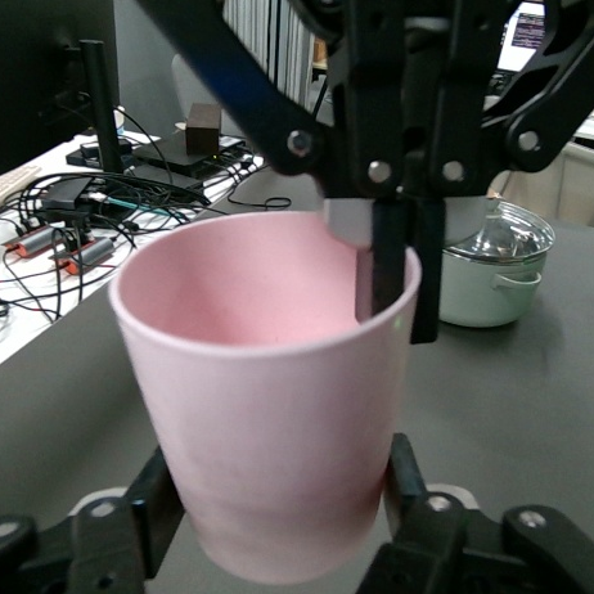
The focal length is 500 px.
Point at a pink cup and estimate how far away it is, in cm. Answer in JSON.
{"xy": [271, 391], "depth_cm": 8.7}
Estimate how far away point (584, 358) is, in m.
0.78
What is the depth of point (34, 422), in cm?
58.5
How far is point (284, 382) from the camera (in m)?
0.09
